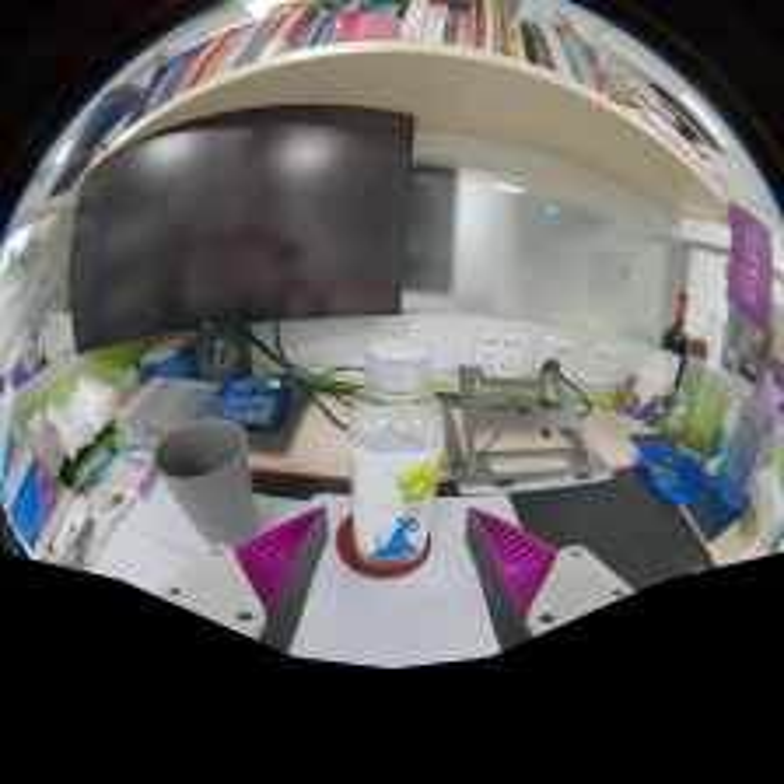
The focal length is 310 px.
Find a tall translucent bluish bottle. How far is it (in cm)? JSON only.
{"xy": [397, 421], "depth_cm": 16.9}
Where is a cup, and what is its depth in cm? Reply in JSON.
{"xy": [201, 463], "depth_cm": 23.9}
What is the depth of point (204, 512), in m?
0.18
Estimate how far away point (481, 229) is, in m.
0.44
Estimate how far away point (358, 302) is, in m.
0.41
